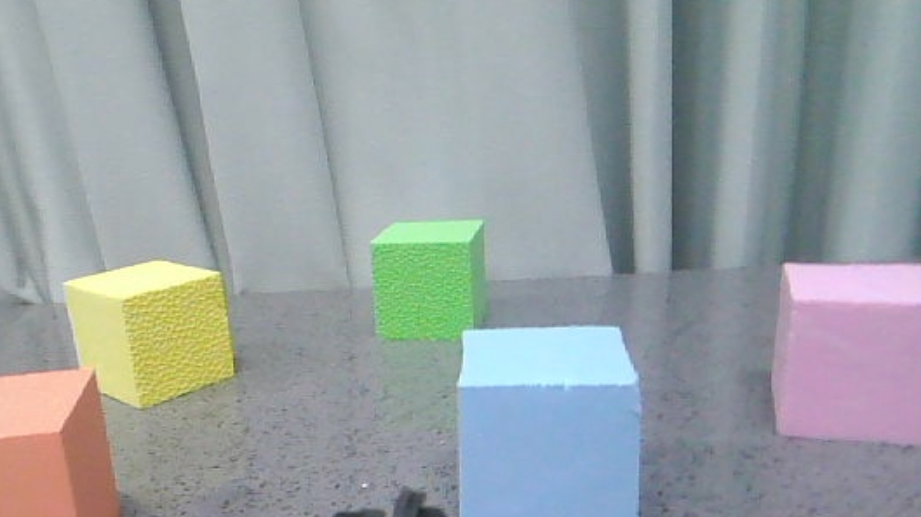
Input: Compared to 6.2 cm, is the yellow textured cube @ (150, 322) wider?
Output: yep
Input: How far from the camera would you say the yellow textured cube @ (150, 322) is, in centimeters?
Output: 43.7 cm
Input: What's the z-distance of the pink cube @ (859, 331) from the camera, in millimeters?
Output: 341 mm
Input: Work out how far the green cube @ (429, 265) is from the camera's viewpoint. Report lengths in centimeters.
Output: 50.2 cm
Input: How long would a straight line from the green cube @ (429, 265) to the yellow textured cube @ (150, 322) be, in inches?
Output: 6.4 in
